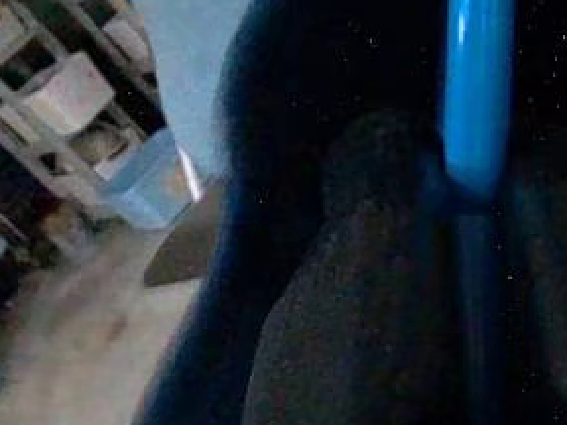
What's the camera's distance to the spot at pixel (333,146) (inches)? I'd estimate 3.5 inches.
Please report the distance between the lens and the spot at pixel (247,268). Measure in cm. It's about 10.0 centimeters away.
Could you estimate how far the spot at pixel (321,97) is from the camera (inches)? Somewhere near 3.9 inches.
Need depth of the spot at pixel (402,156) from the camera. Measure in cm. It's 8.0 centimeters away.
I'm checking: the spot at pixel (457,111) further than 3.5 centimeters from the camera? yes
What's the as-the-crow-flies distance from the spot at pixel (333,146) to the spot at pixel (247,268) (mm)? approx 20 millimeters
